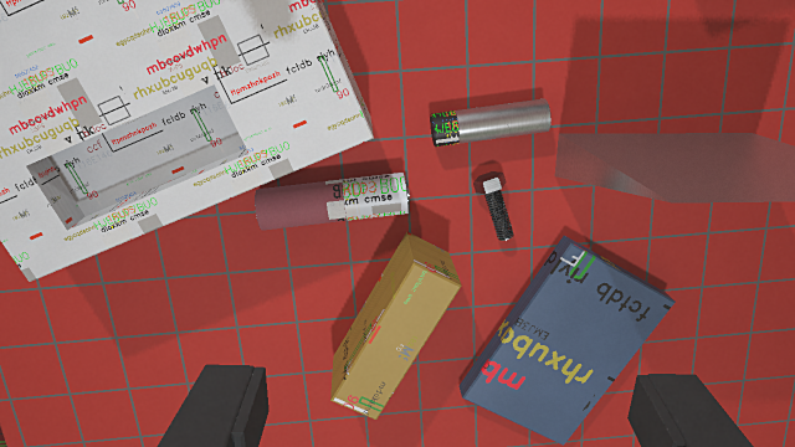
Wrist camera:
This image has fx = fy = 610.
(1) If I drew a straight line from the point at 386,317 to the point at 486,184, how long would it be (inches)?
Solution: 3 inches
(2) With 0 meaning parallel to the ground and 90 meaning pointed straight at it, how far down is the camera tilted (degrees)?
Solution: 70 deg
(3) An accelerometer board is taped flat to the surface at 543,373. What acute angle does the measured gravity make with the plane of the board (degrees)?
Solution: 90 deg
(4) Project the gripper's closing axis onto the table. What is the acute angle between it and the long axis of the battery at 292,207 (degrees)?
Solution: 7 deg
